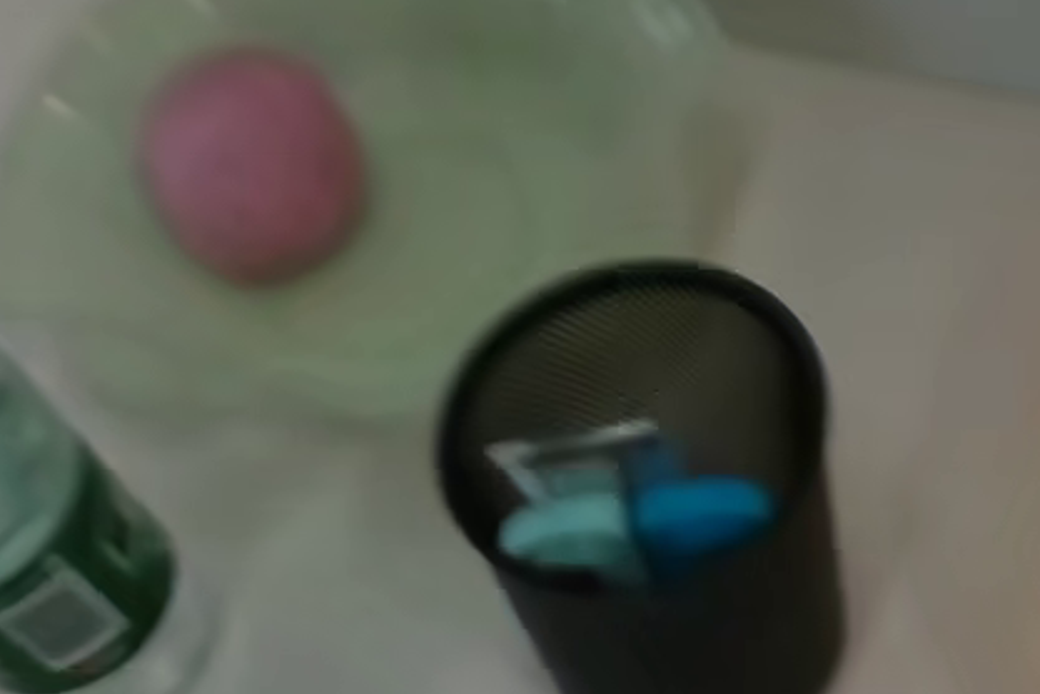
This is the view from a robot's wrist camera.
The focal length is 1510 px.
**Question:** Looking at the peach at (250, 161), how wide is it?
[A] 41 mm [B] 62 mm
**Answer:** B

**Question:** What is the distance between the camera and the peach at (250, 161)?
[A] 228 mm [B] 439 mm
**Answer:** B

